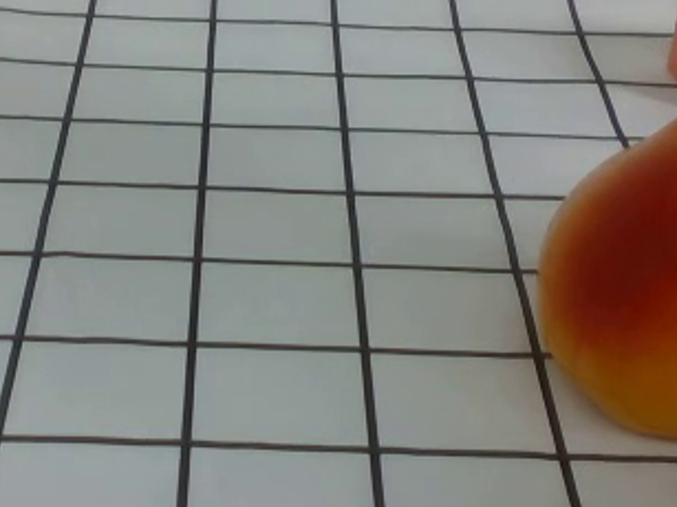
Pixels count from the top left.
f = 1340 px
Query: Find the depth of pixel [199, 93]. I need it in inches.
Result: 22.1in
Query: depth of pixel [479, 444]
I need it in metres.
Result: 0.406m
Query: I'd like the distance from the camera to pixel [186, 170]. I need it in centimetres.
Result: 51.2cm
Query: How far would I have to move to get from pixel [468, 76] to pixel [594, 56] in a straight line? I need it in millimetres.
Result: 61mm
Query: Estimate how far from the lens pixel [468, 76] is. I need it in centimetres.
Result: 59.0cm
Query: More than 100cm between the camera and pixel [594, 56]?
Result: Nope
